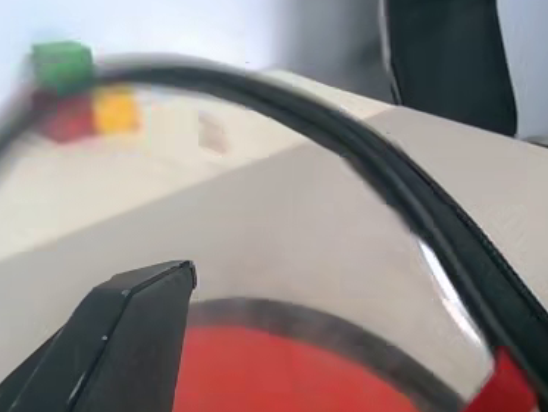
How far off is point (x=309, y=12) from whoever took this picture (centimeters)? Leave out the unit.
87.1
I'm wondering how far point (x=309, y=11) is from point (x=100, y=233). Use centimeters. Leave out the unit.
57.3
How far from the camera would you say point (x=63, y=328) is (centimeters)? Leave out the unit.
7.3
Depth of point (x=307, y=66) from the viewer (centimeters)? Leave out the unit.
89.9
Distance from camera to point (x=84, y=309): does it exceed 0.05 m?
yes
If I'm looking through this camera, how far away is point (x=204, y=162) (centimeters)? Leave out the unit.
54.4
